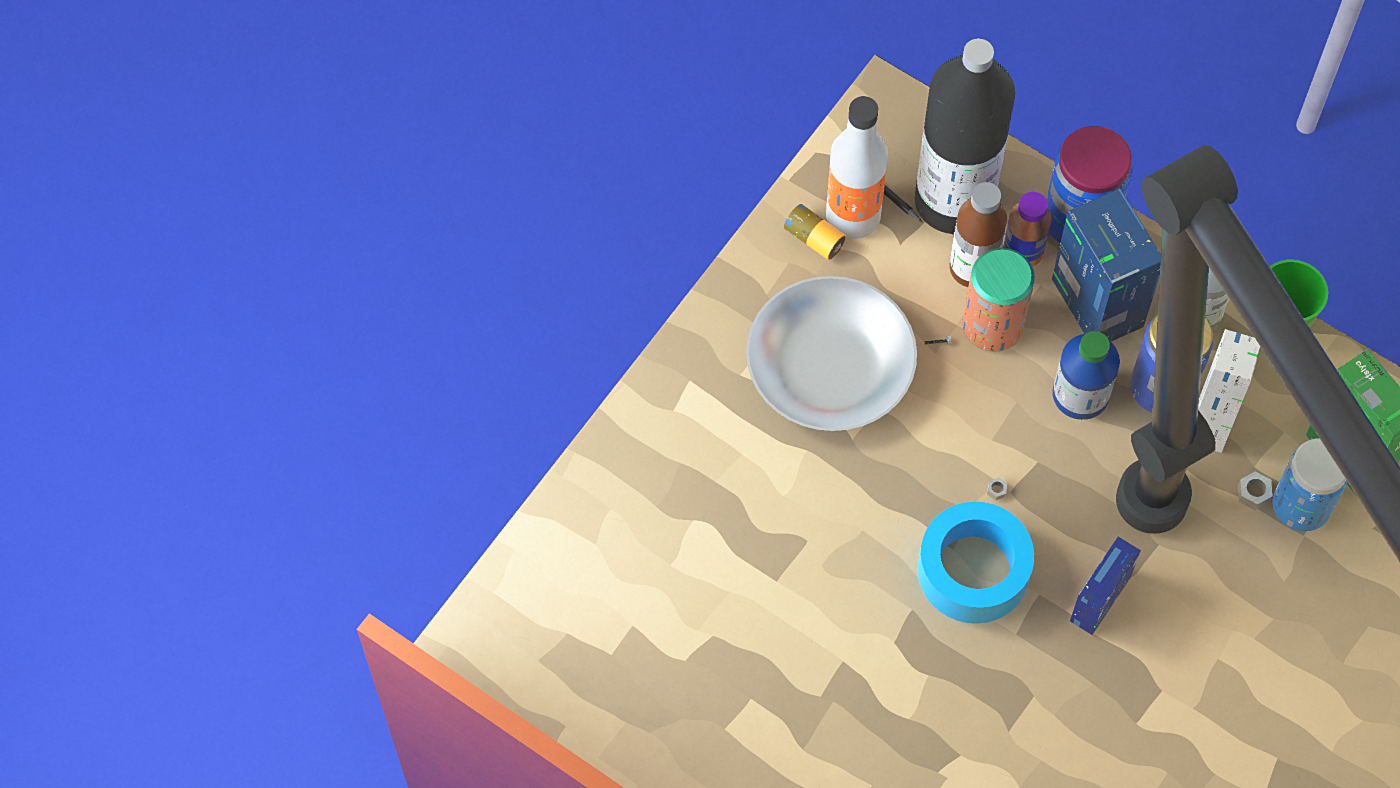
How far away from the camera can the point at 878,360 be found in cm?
310.6

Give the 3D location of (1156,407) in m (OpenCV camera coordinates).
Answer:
(0.444, 0.013, 2.833)

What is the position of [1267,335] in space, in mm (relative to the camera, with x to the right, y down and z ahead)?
(492, -51, 2526)

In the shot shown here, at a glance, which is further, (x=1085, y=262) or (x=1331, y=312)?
(x=1331, y=312)

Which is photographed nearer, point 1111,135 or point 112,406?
point 1111,135

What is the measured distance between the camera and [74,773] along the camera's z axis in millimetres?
3853

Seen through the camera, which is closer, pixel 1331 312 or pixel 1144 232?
pixel 1144 232

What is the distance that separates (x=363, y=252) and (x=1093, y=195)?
1.432 metres

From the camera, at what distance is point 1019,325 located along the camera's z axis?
10.083 feet

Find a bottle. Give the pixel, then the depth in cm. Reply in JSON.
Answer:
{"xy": [963, 133], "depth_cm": 297.3}

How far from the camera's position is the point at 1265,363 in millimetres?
3109

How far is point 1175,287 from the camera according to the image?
8.686 ft

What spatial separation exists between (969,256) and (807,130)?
1198 mm

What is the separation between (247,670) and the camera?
3.911 m

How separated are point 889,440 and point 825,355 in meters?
0.118

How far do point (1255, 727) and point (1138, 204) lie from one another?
4.590ft

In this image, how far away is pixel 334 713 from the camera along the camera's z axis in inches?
153.00

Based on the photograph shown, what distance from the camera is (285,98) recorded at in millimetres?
4275
